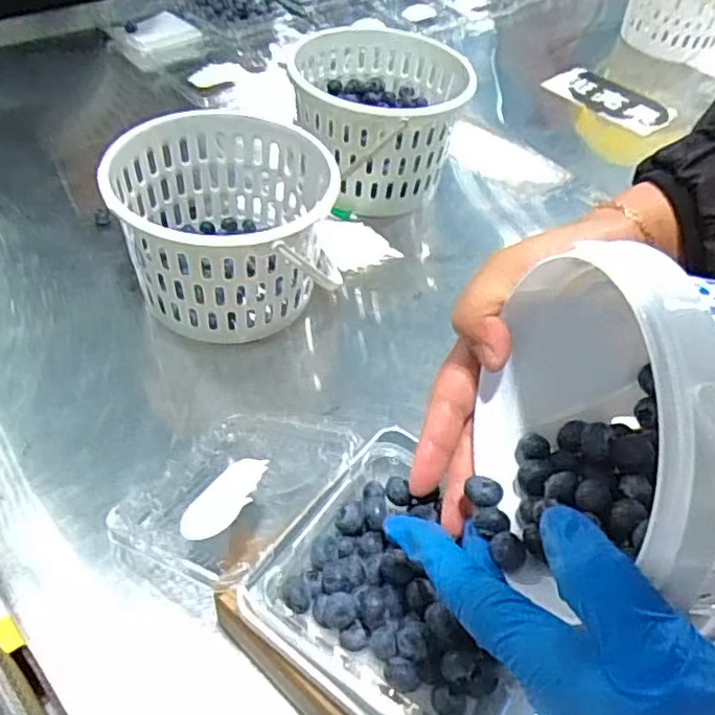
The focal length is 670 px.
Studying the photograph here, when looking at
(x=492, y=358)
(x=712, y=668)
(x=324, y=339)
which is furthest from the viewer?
(x=324, y=339)

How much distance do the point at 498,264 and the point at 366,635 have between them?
173 millimetres

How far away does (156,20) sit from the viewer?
3.215 ft

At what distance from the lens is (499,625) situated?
214 millimetres

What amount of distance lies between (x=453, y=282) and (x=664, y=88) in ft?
2.025

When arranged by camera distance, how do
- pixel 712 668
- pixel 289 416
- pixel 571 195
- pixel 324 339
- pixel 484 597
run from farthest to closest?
pixel 571 195, pixel 324 339, pixel 289 416, pixel 484 597, pixel 712 668

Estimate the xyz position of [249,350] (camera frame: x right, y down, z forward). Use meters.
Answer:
(-0.088, -0.006, 0.545)

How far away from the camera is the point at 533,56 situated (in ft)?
3.394

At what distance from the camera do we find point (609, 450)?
0.940ft

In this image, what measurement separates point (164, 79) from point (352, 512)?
729 mm

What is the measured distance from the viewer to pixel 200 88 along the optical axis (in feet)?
2.872

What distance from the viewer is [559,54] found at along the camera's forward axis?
1.047 metres

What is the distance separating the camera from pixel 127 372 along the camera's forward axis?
0.522m

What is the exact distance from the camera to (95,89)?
2.863ft

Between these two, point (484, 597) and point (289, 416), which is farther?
point (289, 416)

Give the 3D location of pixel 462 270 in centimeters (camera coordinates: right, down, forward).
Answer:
(9.7, -8.1, 61.7)

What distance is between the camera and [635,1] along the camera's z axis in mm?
1027

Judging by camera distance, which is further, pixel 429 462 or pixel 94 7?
pixel 94 7

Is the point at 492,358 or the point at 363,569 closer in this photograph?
the point at 492,358

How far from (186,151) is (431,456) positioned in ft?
1.286

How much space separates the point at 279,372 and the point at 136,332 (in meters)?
0.125

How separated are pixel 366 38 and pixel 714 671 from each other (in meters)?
0.682

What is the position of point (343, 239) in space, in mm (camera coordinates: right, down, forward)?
(-14, -113, 644)
